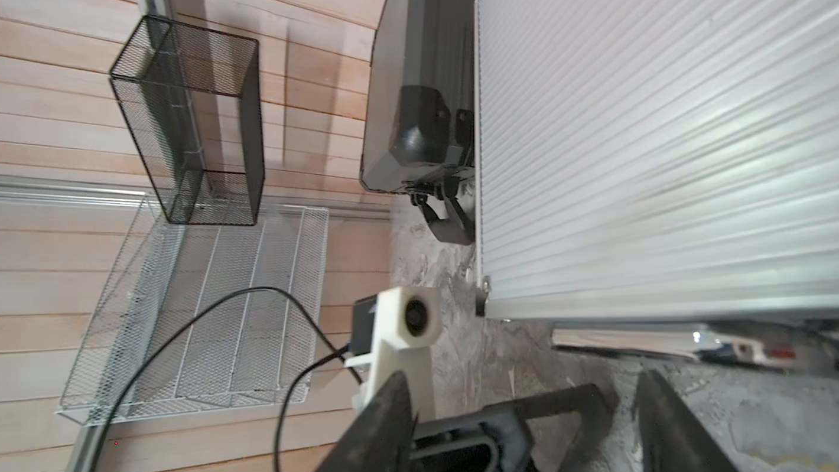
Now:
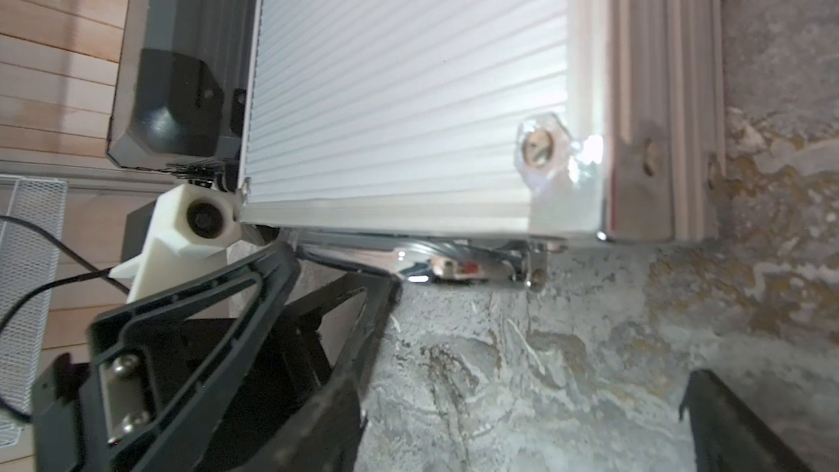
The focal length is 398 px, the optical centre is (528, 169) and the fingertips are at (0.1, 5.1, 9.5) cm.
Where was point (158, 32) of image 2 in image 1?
[410, 73]
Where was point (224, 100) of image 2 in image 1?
[451, 118]
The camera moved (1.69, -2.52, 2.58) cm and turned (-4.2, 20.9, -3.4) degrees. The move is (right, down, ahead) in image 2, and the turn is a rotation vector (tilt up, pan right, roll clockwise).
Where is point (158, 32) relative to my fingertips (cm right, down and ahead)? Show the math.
Same point in image 1: (410, 73)
Lens distortion: small
With the camera's turn undone = (410, 73) rotated by (4.2, -20.9, 3.4) degrees = (227, 4)
Shift in x = 227 - 158 = 69 px
Pixels from centre = 227 - 528 = -301 px
Depth = (focal length * move right - pixels from centre * move ahead) / shift = (398 * 1.69 - (-301) * 2.58) / 69 = (672.62 - (-776.58)) / 69 = 1449.2 / 69 = 21.0 cm
Right of the camera ≈ -19.6 cm
Down from the camera ≈ -6.8 cm
Offset = (right, down, depth) - fingertips = (-19.6, -6.8, 21.0) - (0.1, 5.1, 9.5) = (-19.7, -11.9, 11.5) cm
Between the fingers? no
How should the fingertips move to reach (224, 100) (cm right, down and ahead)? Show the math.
Same point in image 1: (451, 118)
Lens distortion: small
With the camera's turn undone = (451, 118) rotated by (4.2, -20.9, 3.4) degrees = (283, 67)
Shift in x = 283 - 224 = 59 px
Pixels from centre = 283 - 528 = -245 px
Depth = (focal length * move right - pixels from centre * move ahead) / shift = (398 * 1.69 - (-245) * 2.58) / 59 = (672.62 - (-632.1)) / 59 = 1304.72 / 59 = 22.1 cm
Right of the camera ≈ -16.9 cm
Down from the camera ≈ -3.6 cm
Offset = (right, down, depth) - fingertips = (-16.9, -3.6, 22.1) - (0.1, 5.1, 9.5) = (-17.0, -8.7, 12.6) cm
Between the fingers? no
